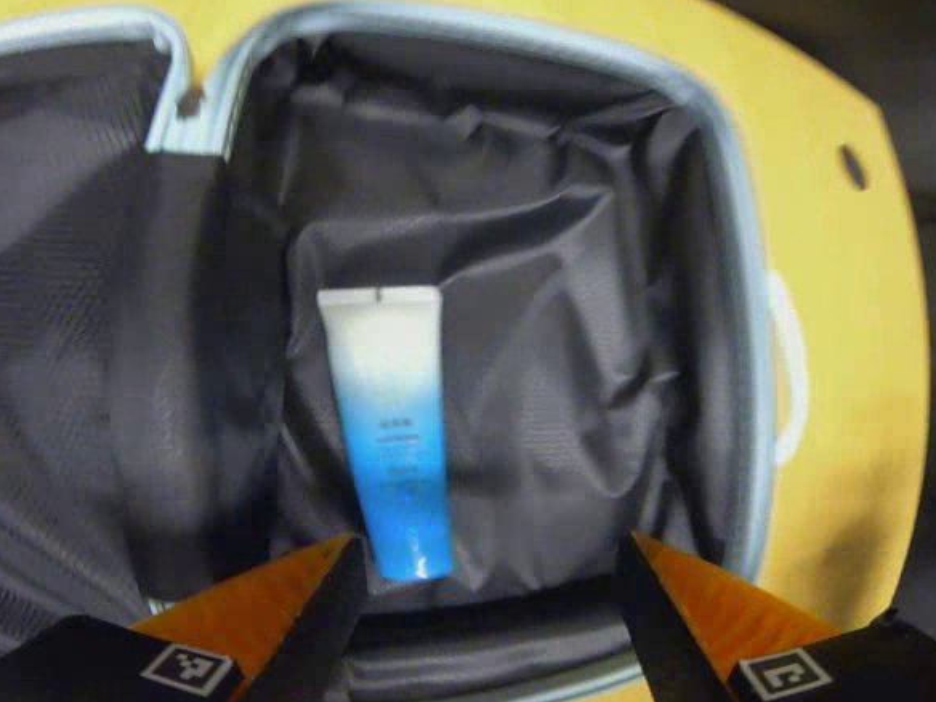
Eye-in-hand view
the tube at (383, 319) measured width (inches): 1.5
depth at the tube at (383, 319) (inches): 7.3
